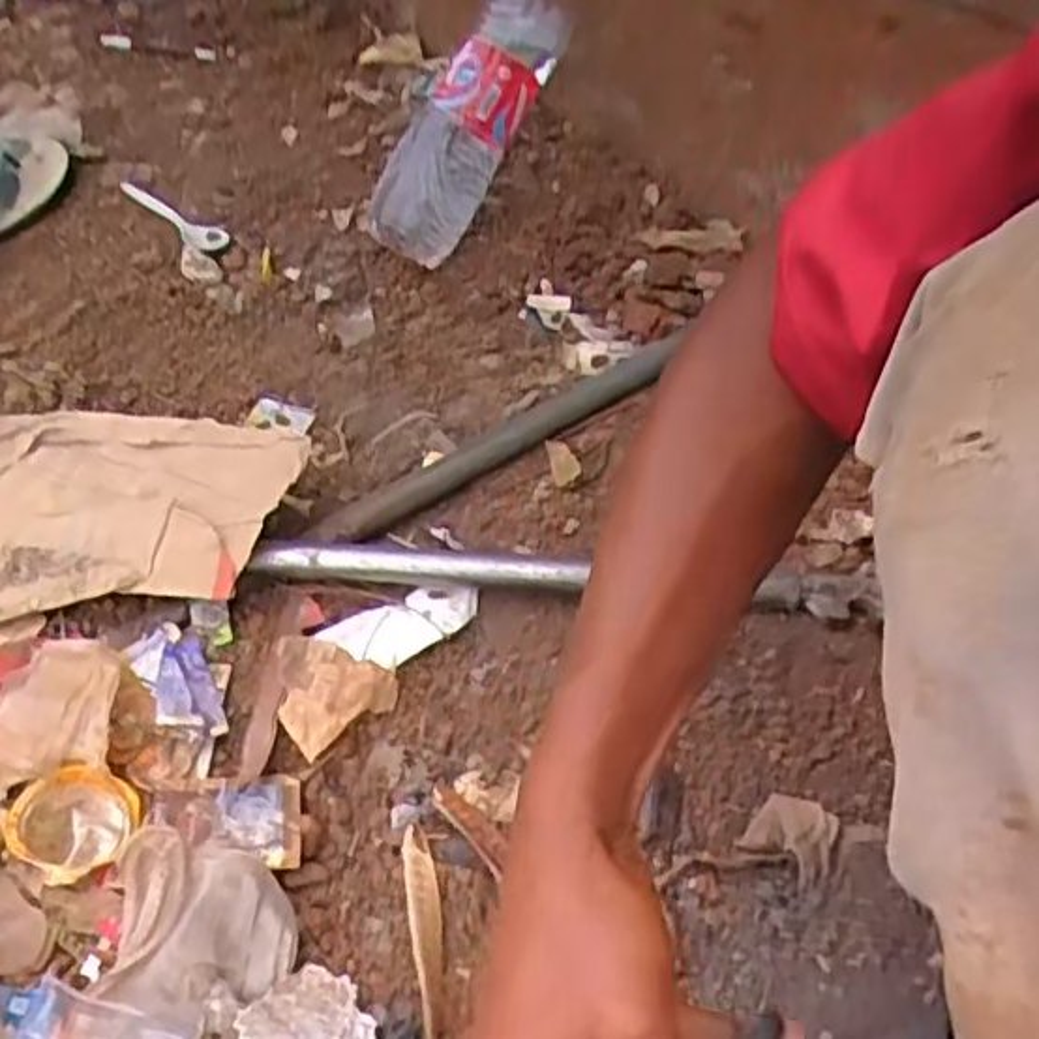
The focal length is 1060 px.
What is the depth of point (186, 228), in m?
1.020
